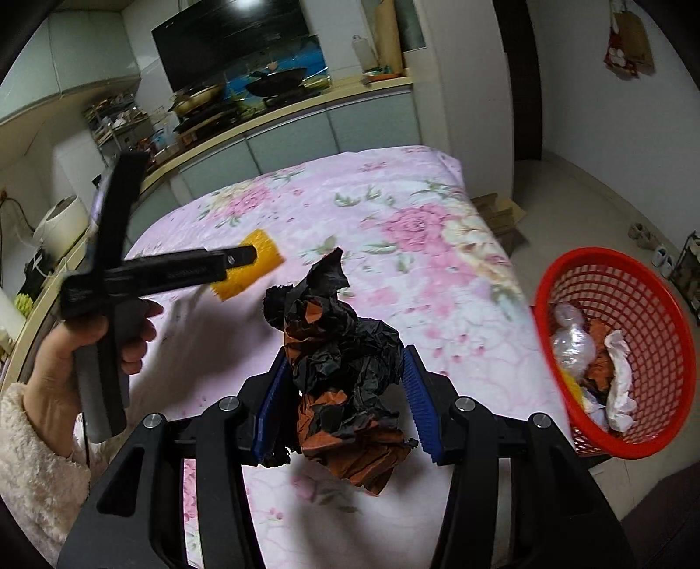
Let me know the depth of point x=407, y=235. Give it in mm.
~241mm
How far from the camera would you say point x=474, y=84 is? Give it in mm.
~674mm
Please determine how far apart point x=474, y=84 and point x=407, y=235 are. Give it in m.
~0.895m
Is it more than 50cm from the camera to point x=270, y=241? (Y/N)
N
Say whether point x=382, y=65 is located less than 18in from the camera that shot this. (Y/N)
N
